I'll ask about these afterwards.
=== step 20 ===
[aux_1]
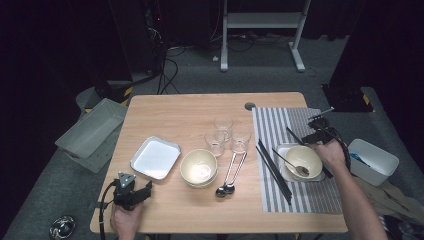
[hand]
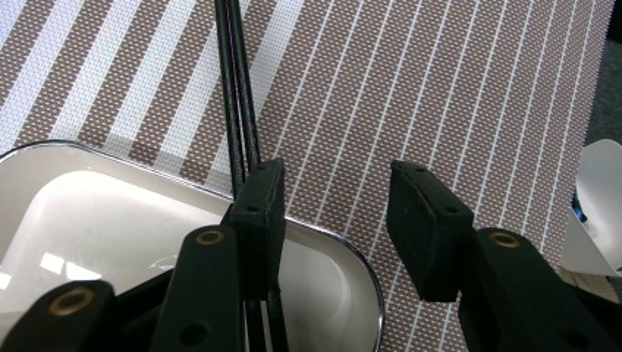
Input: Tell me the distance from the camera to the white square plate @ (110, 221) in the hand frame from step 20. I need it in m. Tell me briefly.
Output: Depth: 0.127 meters.
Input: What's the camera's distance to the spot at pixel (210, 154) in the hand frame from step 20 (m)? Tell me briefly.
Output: Estimated at 0.134 meters.
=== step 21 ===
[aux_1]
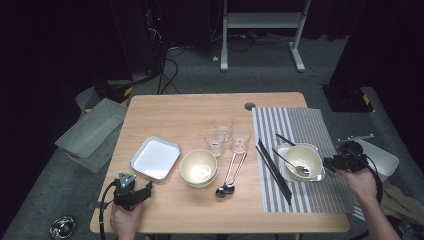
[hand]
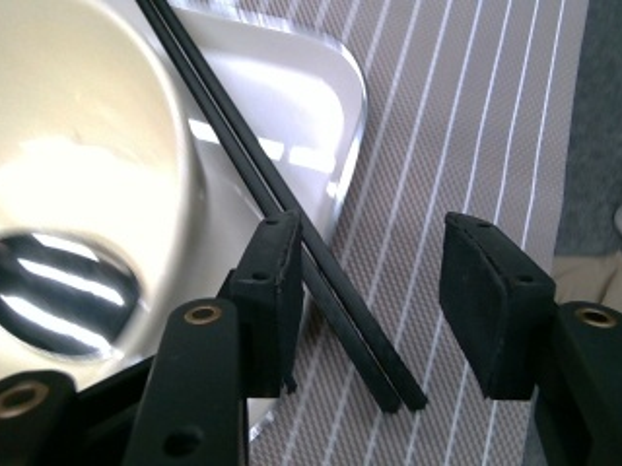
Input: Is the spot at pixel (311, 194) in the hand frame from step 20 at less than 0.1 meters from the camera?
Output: No.
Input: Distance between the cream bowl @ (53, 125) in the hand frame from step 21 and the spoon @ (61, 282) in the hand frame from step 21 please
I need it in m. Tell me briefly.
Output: About 0.057 meters apart.
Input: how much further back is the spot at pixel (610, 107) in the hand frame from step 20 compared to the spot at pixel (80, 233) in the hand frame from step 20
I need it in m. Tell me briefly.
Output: by 0.682 meters
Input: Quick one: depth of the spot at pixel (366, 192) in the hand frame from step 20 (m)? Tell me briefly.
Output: Close to 0.135 meters.
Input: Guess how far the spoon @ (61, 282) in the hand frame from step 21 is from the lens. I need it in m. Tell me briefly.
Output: Around 0.129 meters.
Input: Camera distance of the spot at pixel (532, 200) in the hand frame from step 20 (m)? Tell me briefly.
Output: That's 0.143 meters.
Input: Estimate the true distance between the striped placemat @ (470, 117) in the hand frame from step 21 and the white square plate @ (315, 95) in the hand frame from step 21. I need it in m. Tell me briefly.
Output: It's about 0.063 meters.
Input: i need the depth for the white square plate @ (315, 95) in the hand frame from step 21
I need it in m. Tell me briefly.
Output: It's about 0.169 meters away.
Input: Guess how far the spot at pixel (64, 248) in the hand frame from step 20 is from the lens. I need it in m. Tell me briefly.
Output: 0.125 meters, roughly.
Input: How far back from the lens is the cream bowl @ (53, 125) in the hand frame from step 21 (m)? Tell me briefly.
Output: Approximately 0.149 meters.
